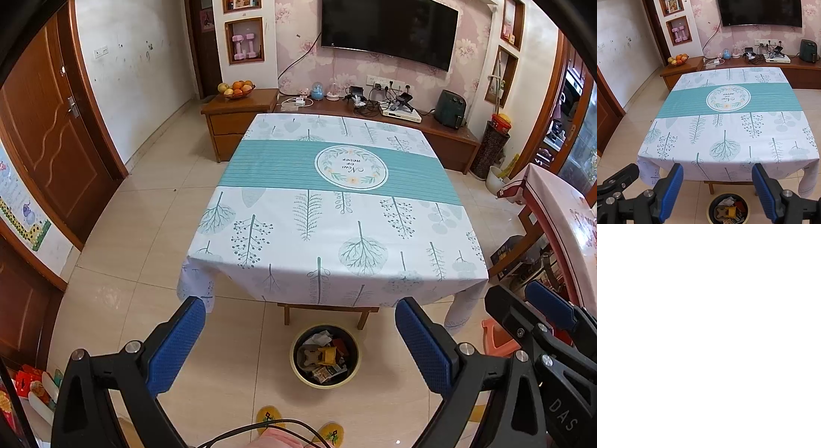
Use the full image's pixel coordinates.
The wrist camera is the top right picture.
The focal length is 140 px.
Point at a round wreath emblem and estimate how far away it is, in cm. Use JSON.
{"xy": [728, 98], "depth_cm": 61.7}
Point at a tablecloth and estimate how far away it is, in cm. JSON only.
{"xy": [728, 136], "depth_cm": 47.4}
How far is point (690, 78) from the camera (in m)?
0.834
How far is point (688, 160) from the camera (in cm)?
43.9
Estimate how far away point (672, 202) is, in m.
0.092
